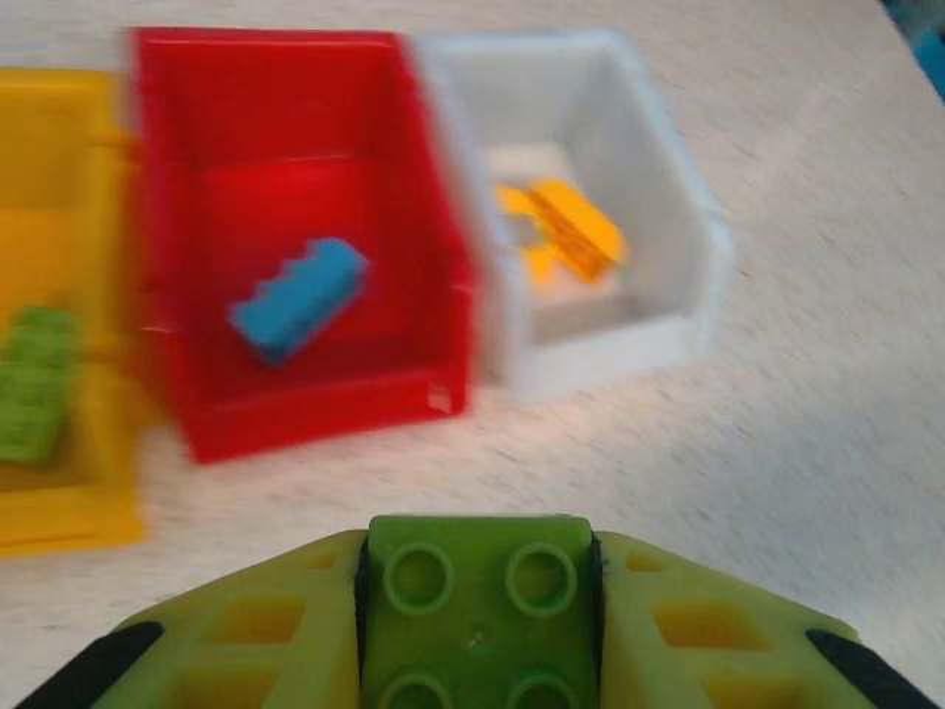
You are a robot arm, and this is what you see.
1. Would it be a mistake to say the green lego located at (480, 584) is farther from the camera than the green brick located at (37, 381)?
Yes.
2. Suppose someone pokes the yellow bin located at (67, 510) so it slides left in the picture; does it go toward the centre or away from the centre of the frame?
Away from the centre.
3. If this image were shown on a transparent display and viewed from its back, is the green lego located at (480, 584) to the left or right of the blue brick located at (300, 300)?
Left.
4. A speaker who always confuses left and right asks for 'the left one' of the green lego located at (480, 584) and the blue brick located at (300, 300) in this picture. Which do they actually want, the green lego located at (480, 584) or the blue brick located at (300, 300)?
The green lego.
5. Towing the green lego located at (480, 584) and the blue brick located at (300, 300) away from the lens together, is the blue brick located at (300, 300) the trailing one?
No.
